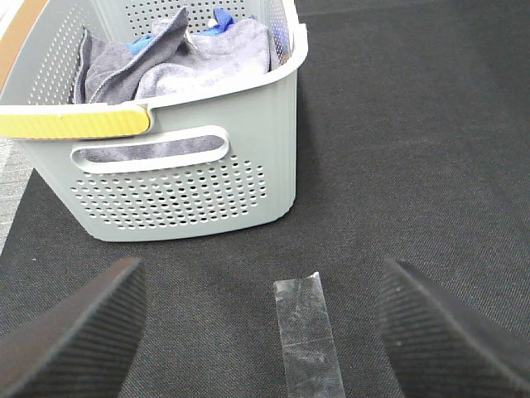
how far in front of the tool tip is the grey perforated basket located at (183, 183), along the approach 9.2 inches.
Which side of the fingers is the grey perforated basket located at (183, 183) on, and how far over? 2.6 inches left.
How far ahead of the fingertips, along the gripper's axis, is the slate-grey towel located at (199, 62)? 16.1 inches.
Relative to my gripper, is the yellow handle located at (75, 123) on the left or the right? Left.
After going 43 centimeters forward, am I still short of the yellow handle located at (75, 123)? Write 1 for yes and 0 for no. 0
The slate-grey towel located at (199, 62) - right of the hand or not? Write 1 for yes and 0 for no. 0
